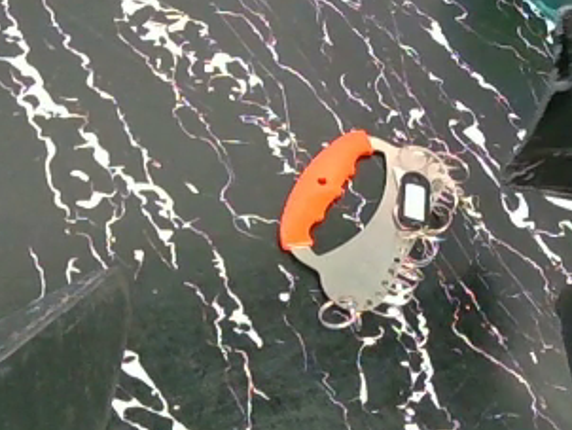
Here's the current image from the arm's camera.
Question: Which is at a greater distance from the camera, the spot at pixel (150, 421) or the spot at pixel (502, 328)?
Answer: The spot at pixel (502, 328).

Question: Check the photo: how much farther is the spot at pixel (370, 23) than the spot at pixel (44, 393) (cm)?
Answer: 47.7 cm.

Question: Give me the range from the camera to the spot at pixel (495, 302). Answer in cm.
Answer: 47.9 cm.

